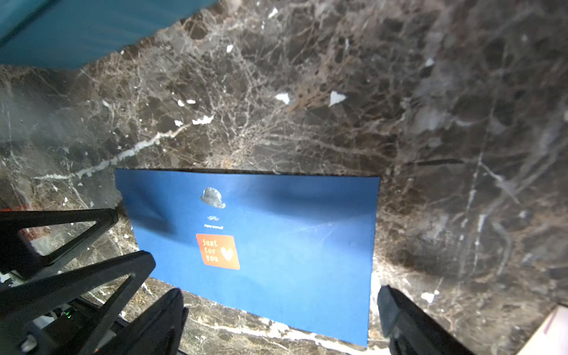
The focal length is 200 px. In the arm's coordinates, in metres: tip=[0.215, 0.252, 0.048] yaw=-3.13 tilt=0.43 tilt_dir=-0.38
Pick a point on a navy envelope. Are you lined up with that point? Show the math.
Navy envelope: at (276, 230)
Where the gripper would land: (305, 248)
Gap right in the image ≈ -0.020 m
Gap up in the image ≈ 0.008 m
Image right, in the arm's axes = (cos(yaw), sin(yaw)) = (cos(-3.13), sin(-3.13)) = (-1.000, -0.012)
Image up, in the arm's axes = (-sin(yaw), cos(yaw)) = (0.012, -1.000)
Move = gap right · image right + gap up · image up = -0.020 · (-1.000, -0.012) + 0.008 · (0.012, -1.000) = (0.020, -0.008) m
Goal = tip + move = (0.215, 0.252) + (0.020, -0.008) = (0.235, 0.244) m
Length of the move = √(0.020² + (-0.008)²) = 0.022 m
Lined up (within 0.02 m)? 0.022 ≥ 0.02, so no
